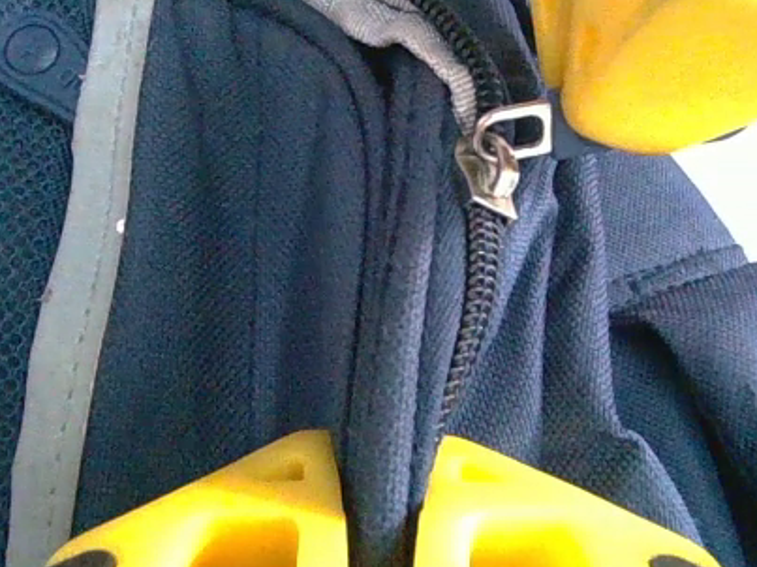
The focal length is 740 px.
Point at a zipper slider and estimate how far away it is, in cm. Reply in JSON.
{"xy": [489, 162], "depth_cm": 9.6}
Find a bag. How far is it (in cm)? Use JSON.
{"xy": [168, 124], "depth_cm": 12.0}
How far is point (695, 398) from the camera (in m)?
0.12
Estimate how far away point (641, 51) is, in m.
0.07
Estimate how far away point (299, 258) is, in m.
0.11
